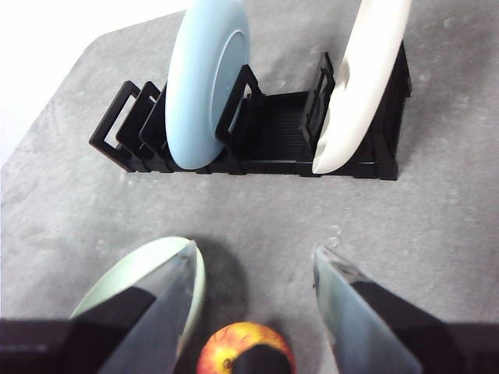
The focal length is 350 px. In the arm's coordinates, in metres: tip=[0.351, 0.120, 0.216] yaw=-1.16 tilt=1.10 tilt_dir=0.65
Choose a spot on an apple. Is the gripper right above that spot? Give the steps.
Apple: pixel (245, 349)
Spot straight below the gripper: (359, 366)
Offset right in the picture ≈ -0.070 m
Offset up in the picture ≈ 0.005 m
Picture right, in the arm's axes = (cos(yaw), sin(yaw)) = (cos(-1.16), sin(-1.16)) = (0.399, -0.917)
Picture up, in the arm's axes = (-sin(yaw), cos(yaw)) = (0.917, 0.399)
Move = offset right × picture right + offset up × picture up = -0.070 × (0.399, -0.917) + 0.005 × (0.917, 0.399) = (-0.023, 0.066) m
New position = tip + move = (0.351, 0.120) + (-0.023, 0.066) = (0.328, 0.186) m
Distance to move = √((-0.023)² + 0.066²) = 0.070 m
Lined up (within 0.02 m)? 0.070 ≥ 0.02, so no
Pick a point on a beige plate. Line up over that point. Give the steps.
Beige plate: pixel (359, 86)
Spot straight below the gripper: (359, 366)
Offset right in the picture ≈ 0.053 m
Offset up in the picture ≈ 0.132 m
Picture right, in the arm's axes = (cos(yaw), sin(yaw)) = (cos(-1.16), sin(-1.16)) = (0.399, -0.917)
Picture up, in the arm's axes = (-sin(yaw), cos(yaw)) = (0.917, 0.399)
Move = offset right × picture right + offset up × picture up = 0.053 × (0.399, -0.917) + 0.132 × (0.917, 0.399) = (0.142, 0.004) m
New position = tip + move = (0.351, 0.120) + (0.142, 0.004) = (0.493, 0.124) m
Distance to move = √(0.142² + 0.004²) = 0.142 m
Lined up already (within 0.02 m)? 0.142 ≥ 0.02, so no
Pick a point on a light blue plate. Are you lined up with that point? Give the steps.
Light blue plate: pixel (207, 86)
Spot straight below the gripper: (359, 366)
Offset right in the picture ≈ -0.072 m
Offset up in the picture ≈ 0.210 m
Picture right, in the arm's axes = (cos(yaw), sin(yaw)) = (cos(-1.16), sin(-1.16)) = (0.399, -0.917)
Picture up, in the arm's axes = (-sin(yaw), cos(yaw)) = (0.917, 0.399)
Move = offset right × picture right + offset up × picture up = -0.072 × (0.399, -0.917) + 0.210 × (0.917, 0.399) = (0.164, 0.150) m
New position = tip + move = (0.351, 0.120) + (0.164, 0.150) = (0.515, 0.270) m
Distance to move = √(0.164² + 0.150²) = 0.222 m
Lined up (within 0.02 m)? 0.222 ≥ 0.02, so no
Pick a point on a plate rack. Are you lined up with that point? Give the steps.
Plate rack: pixel (269, 136)
Spot straight below the gripper: (359, 366)
Offset right in the picture ≈ -0.062 m
Offset up in the picture ≈ 0.266 m
Picture right, in the arm's axes = (cos(yaw), sin(yaw)) = (cos(-1.16), sin(-1.16)) = (0.399, -0.917)
Picture up, in the arm's axes = (-sin(yaw), cos(yaw)) = (0.917, 0.399)
Move = offset right × picture right + offset up × picture up = -0.062 × (0.399, -0.917) + 0.266 × (0.917, 0.399) = (0.219, 0.163) m
New position = tip + move = (0.351, 0.120) + (0.219, 0.163) = (0.570, 0.283) m
Distance to move = √(0.219² + 0.163²) = 0.273 m
Lined up (within 0.02 m)? 0.273 ≥ 0.02, so no
